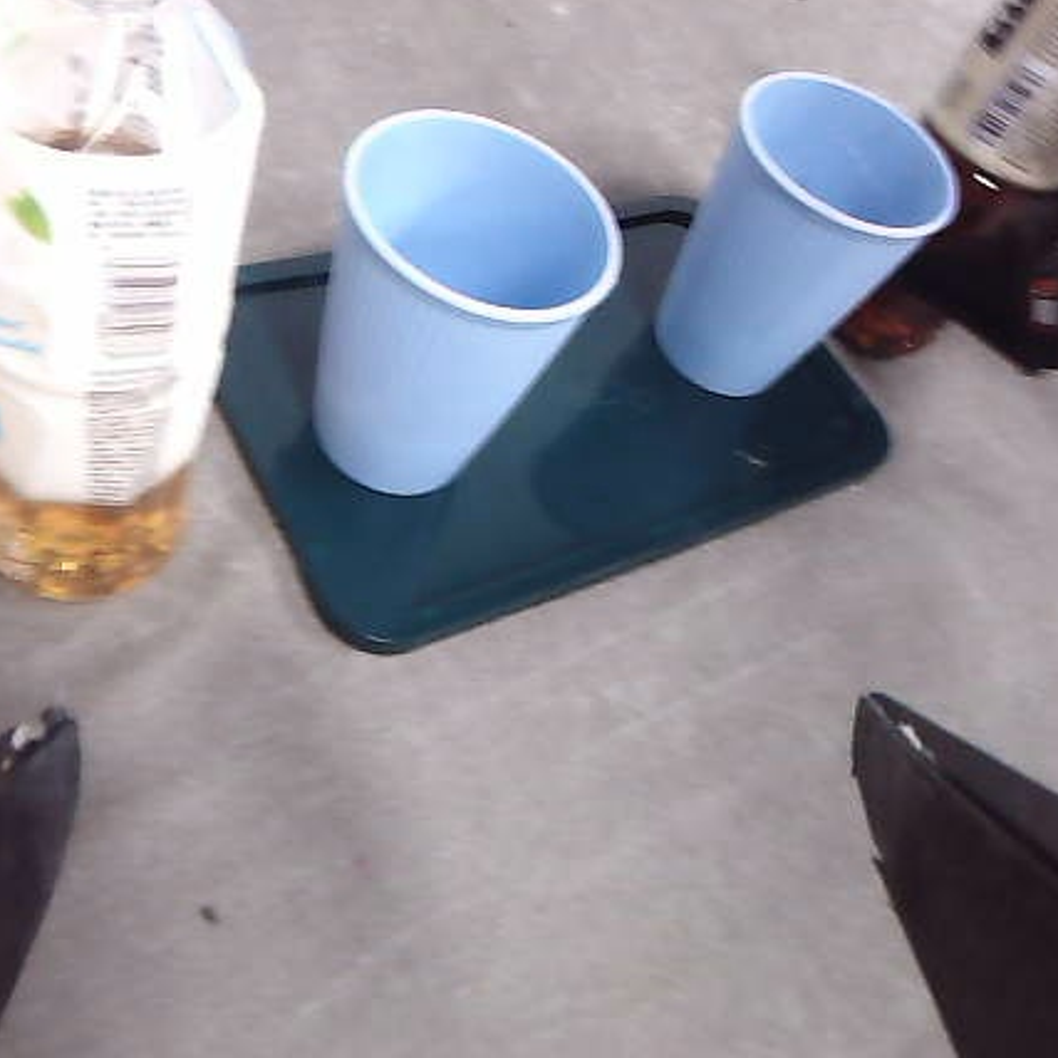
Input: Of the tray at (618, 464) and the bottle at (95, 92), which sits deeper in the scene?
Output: The tray.
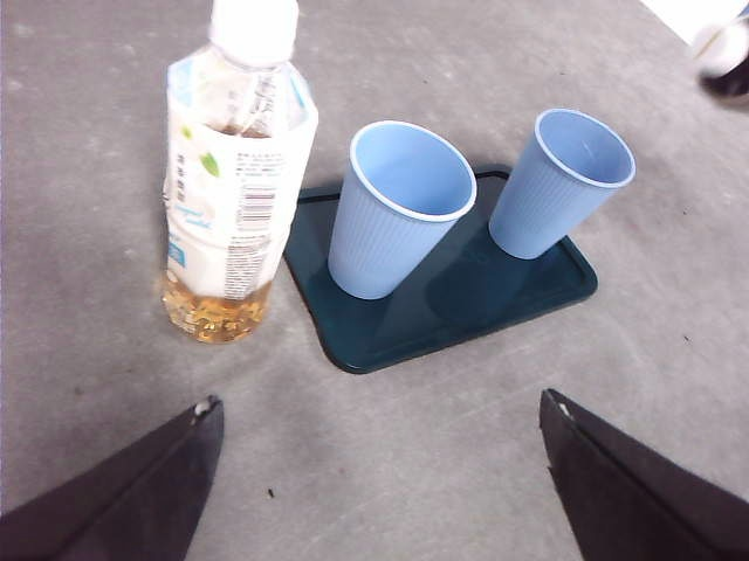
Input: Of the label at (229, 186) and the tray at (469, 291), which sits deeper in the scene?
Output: The tray.
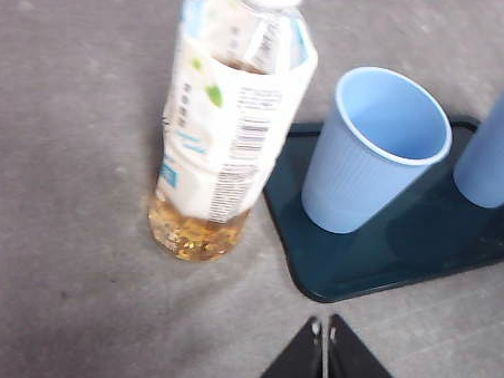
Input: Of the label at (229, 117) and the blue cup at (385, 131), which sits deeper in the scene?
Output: The blue cup.
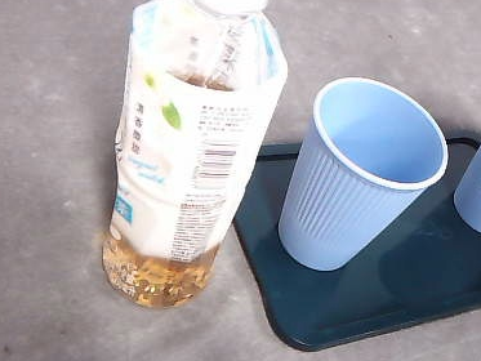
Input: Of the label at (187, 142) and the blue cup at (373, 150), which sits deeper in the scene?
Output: The blue cup.
